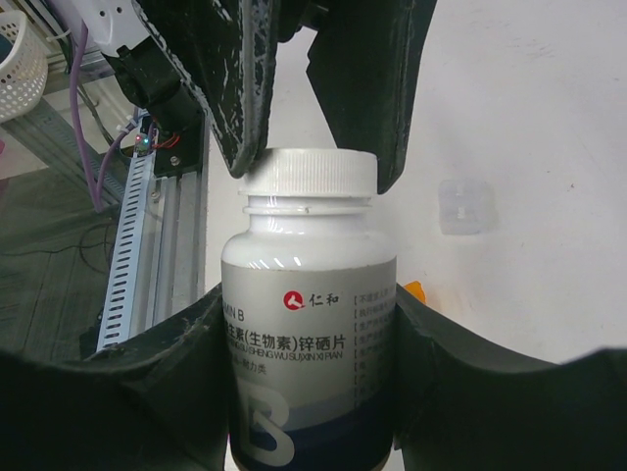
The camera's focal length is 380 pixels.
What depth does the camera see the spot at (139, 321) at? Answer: It's about 42.3 cm away.
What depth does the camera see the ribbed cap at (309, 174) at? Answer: It's about 9.2 cm away.
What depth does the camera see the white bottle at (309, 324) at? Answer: It's about 9.0 cm away.
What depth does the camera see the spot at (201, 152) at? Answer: It's about 53.3 cm away.
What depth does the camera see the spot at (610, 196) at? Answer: It's about 38.4 cm away.
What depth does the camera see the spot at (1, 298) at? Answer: It's about 48.7 cm away.
